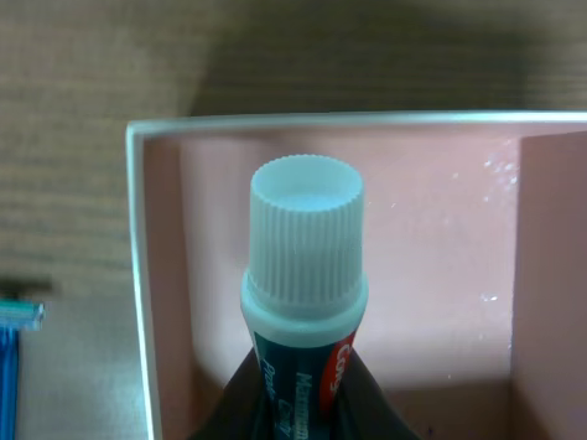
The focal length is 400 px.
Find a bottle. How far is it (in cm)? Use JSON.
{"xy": [305, 280], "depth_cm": 5.1}
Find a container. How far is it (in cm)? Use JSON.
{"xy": [519, 345], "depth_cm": 22.9}
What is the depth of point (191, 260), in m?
0.209
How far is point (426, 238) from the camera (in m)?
0.224
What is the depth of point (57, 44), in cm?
19.2
